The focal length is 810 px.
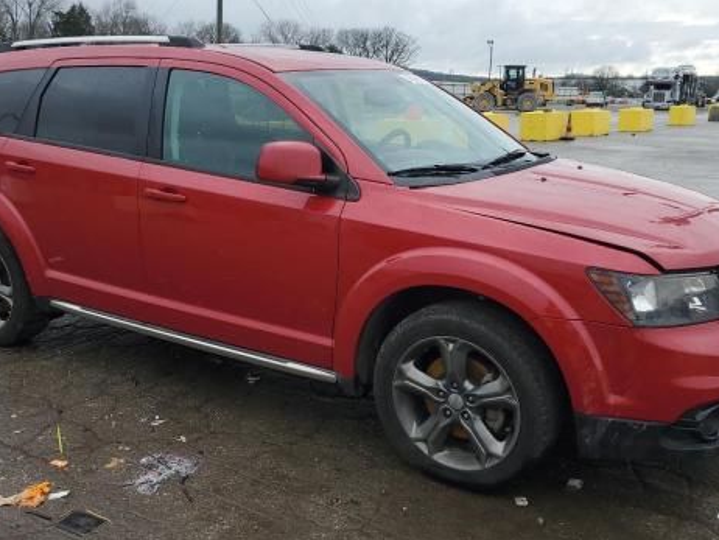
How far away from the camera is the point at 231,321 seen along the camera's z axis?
3.94 m

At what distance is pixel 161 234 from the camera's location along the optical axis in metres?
4.10

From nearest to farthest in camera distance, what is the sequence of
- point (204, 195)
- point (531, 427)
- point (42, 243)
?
1. point (531, 427)
2. point (204, 195)
3. point (42, 243)

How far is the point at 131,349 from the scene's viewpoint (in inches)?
204

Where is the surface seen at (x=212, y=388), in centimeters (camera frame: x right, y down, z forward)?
(-83, 67, 458)

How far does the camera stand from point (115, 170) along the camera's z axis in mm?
4243

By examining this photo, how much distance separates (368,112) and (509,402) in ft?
5.21

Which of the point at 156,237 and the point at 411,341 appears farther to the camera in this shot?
the point at 156,237

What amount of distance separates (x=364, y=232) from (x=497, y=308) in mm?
641

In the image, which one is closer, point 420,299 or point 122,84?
point 420,299

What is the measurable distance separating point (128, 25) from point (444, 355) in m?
74.2

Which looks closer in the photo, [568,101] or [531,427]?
[531,427]

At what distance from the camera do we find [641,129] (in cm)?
3166

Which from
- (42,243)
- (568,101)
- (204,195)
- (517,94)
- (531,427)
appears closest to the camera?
(531,427)

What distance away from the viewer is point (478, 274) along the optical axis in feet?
10.4

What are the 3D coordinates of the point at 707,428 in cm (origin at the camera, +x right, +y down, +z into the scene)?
(130, 59, 304)

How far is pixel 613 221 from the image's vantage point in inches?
125

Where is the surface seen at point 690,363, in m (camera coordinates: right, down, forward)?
(1.19, 0.34, 2.94)

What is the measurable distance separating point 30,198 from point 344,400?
2.14 m

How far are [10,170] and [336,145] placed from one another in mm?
2217

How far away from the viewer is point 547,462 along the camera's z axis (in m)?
3.53

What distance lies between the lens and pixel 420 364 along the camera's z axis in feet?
11.4

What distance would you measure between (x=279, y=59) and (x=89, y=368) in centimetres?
218
